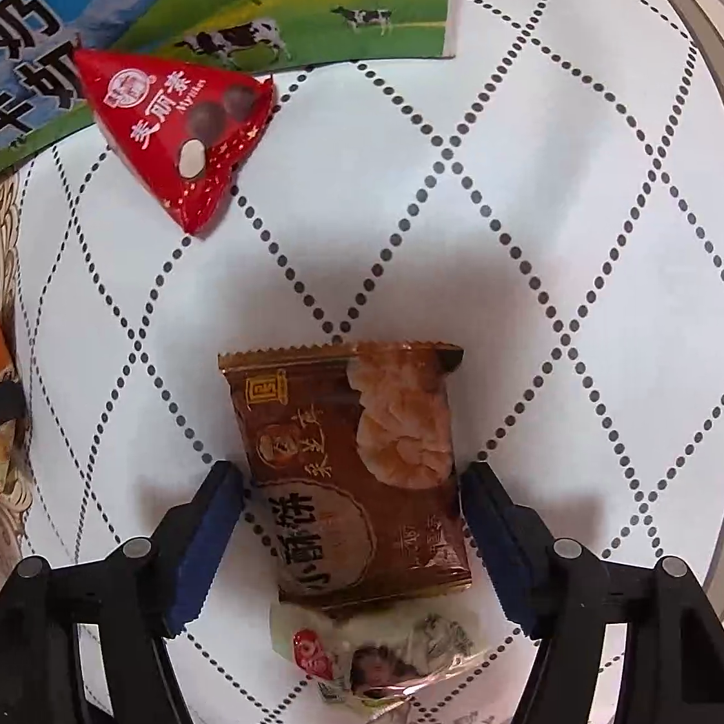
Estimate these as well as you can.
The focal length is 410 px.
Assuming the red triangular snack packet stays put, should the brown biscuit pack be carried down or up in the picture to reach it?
Up
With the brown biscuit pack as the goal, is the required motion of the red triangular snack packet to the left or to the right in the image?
Right
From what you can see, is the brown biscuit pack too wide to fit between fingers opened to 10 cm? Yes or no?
No
